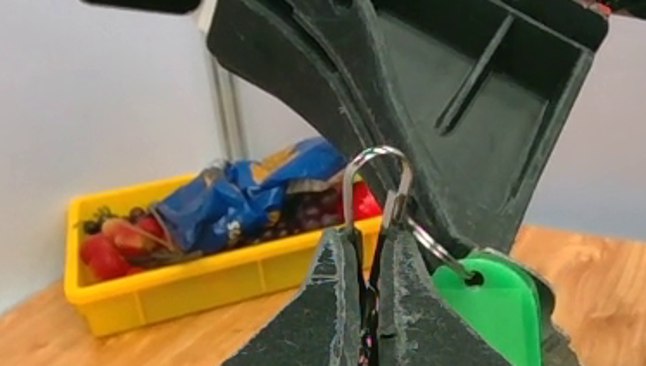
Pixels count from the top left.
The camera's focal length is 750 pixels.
**I want the one farther from the camera, the spot at pixel (254,251) or the spot at pixel (111,31).**
spot at pixel (111,31)

**What's the depth to the spot at pixel (520,97)? [metres] Leave out the unit.**
0.185

**Measure how far the spot at pixel (600,119) and the spot at pixel (145,147) are from each other. [metres] Leave out the unit.**
0.583

**Nearer to camera: the spot at pixel (489,297), or the spot at pixel (600,119)?**
spot at pixel (489,297)

